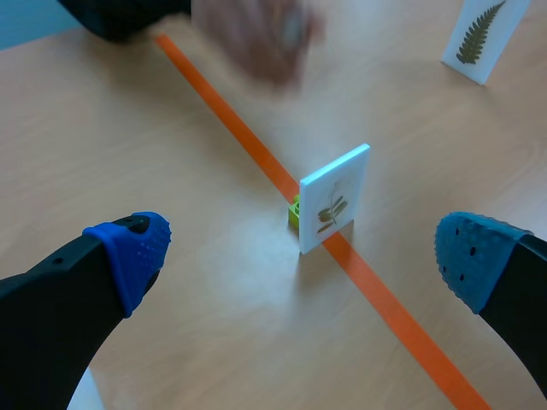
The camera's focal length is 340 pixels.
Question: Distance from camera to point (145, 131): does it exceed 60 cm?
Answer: No

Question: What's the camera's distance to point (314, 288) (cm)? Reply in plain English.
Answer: About 27 cm.

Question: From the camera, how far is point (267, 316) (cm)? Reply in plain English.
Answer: Its depth is about 26 cm.

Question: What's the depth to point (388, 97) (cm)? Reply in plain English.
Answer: 37 cm.

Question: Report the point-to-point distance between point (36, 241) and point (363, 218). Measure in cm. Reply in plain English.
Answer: Around 29 cm, point to point.

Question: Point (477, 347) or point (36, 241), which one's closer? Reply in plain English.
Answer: Point (477, 347) is closer.

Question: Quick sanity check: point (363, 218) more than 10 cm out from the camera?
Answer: Yes

